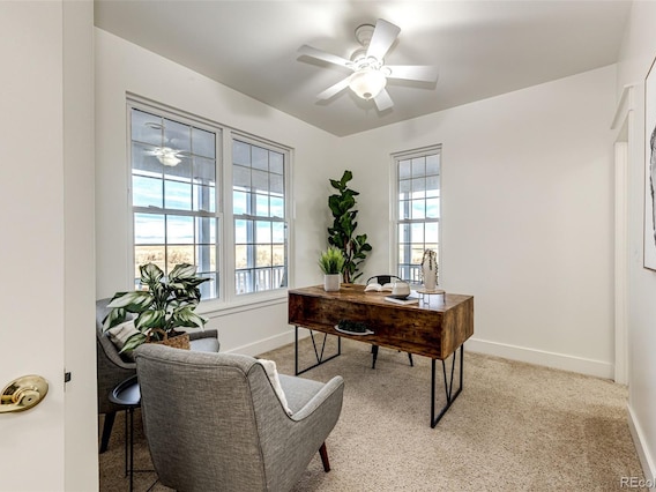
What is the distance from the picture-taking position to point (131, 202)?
2.63m

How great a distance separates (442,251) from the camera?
3.87 metres

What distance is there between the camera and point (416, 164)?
420 cm

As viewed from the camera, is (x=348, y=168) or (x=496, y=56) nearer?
(x=496, y=56)

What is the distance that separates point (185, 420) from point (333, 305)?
1.54 meters

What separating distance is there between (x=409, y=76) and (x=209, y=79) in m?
1.98

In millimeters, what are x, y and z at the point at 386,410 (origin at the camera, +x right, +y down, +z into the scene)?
(442, 1252, 2383)

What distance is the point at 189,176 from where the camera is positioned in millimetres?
3094

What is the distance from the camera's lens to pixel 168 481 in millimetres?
1383

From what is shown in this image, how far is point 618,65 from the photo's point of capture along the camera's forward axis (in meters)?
2.71

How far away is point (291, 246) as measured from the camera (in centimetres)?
413

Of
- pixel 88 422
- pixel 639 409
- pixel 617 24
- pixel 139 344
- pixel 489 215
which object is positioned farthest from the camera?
pixel 489 215

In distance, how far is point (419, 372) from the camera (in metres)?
3.05

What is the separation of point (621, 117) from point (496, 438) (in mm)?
2598

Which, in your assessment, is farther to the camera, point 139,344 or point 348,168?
point 348,168

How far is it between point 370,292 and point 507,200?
6.40 feet

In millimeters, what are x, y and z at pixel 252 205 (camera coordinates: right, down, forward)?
(-902, -490, 3705)

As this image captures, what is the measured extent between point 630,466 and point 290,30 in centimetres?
359

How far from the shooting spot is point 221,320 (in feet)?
10.5

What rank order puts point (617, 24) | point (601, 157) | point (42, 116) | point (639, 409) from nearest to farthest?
point (42, 116)
point (639, 409)
point (617, 24)
point (601, 157)

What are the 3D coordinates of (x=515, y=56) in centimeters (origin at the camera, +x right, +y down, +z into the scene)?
(164, -167, 275)

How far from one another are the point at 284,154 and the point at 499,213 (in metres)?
2.68
